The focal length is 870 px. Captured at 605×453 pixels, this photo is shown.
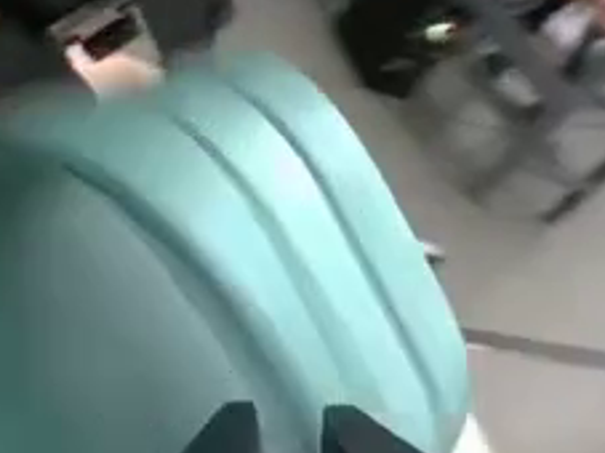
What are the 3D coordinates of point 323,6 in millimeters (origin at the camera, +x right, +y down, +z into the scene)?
(86, -1007, 4116)

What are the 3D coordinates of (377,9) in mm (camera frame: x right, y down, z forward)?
(307, -922, 3834)

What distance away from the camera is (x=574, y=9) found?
363.2 centimetres

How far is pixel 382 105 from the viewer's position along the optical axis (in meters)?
3.698

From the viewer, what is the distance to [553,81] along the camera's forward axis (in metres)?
3.477

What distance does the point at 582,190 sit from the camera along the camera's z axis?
386.6 cm

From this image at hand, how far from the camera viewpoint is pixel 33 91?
276 millimetres

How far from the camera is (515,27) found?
11.725ft

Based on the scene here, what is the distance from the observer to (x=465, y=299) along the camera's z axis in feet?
9.624

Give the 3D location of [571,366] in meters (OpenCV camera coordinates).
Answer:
(0.929, 0.490, 3.086)

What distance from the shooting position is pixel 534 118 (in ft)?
12.370

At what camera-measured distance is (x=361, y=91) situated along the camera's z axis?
12.027ft
